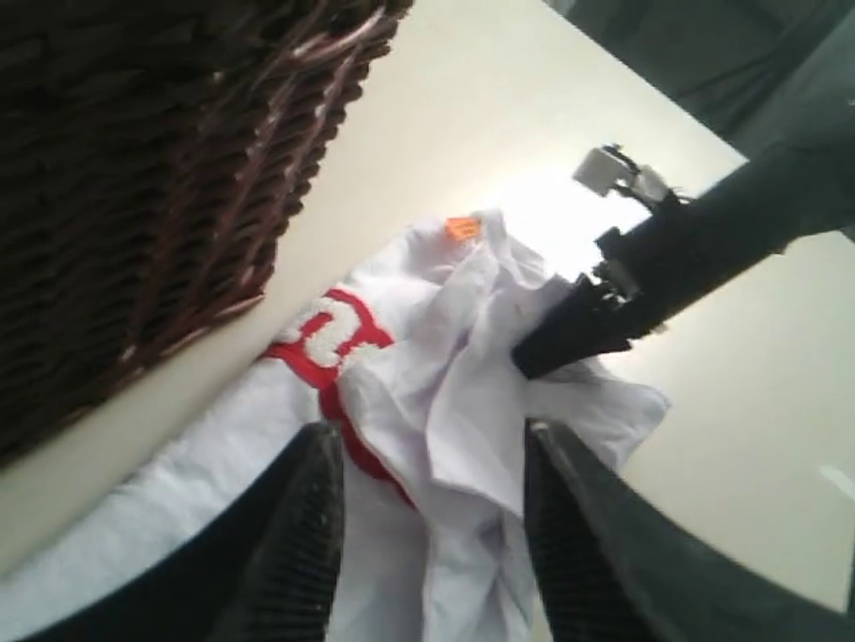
(1) The orange tag within 0.7 m of the fingers' ends? Reply YES or NO.
Solution: YES.
(2) How much more must the gripper move forward for its fingers to be level with the wicker basket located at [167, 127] (m)? Just the number.
Solution: 0.101
(3) In gripper-forward terms, how far away is the fabric located at [398, 353] from the tips (m)? Just the number.
Solution: 0.230
